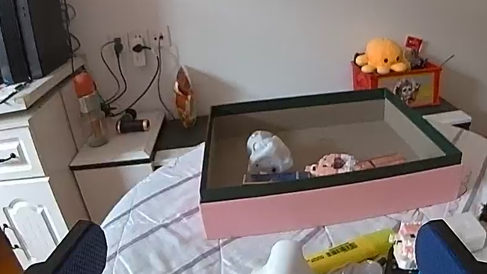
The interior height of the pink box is 4.9 cm.
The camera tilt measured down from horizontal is 25°.
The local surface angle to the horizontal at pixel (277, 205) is 87°.
